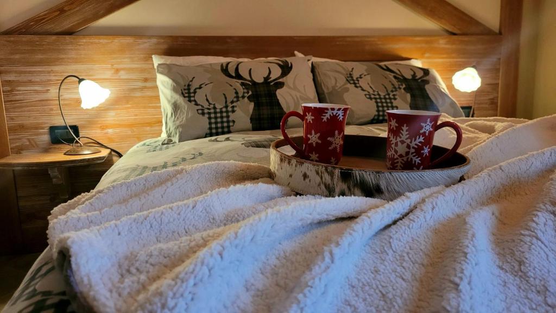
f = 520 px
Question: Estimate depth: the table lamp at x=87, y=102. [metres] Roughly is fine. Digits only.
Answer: 2.0

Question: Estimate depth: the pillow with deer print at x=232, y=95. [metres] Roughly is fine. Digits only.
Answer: 1.9

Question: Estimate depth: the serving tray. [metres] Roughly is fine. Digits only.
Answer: 1.0

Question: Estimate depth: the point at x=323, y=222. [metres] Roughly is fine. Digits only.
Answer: 0.9

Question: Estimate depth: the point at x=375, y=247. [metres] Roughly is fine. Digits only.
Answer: 0.9

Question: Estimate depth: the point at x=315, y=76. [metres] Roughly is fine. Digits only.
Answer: 2.1

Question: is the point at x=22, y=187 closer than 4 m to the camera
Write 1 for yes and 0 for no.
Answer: 1

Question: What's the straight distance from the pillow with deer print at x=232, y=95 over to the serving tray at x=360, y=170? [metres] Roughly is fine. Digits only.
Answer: 1.0

